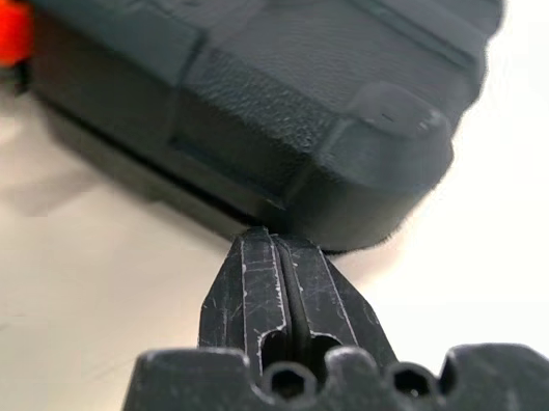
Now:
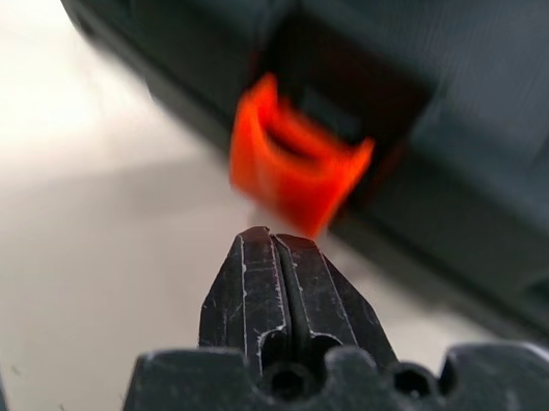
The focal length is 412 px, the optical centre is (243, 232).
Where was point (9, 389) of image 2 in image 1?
out of view
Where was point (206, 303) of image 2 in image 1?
on the gripper
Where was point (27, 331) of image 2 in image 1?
out of view
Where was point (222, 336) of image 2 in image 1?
on the gripper
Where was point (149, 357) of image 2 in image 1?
on the gripper
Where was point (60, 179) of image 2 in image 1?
out of view
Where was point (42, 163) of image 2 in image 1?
out of view
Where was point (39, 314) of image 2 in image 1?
out of view
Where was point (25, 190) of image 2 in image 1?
out of view
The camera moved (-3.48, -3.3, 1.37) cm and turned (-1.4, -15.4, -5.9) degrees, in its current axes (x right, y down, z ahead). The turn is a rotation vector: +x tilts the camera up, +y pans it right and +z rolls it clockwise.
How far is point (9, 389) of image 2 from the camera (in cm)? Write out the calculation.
Match in image 1: out of view, so can't triangulate
Depth by eye ≈ 10.7 cm
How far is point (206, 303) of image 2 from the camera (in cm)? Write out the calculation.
Match in image 1: it moves with the camera, so can't triangulate
Depth by eye ≈ 8.1 cm
